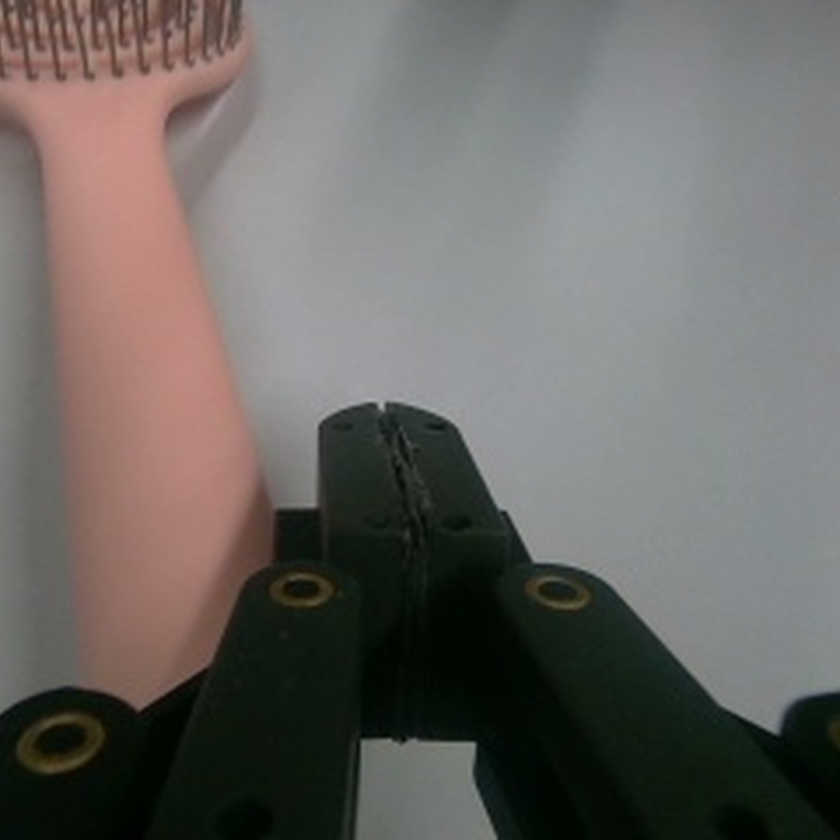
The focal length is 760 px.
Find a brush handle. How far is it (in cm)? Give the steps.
Location: (169, 498)
Endpoints: (62, 405), (236, 389)
Size in the image = √((236 − 62)² + (405 − 389)²) = 175 px
Real size ≈ 2.3 cm
Depth = focal length × real size ÷ size in the image = 760 × 2.3 ÷ 175 = 10.0 cm
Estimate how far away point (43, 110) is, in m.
0.14
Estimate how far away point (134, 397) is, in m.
0.10
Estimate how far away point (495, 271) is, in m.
0.16
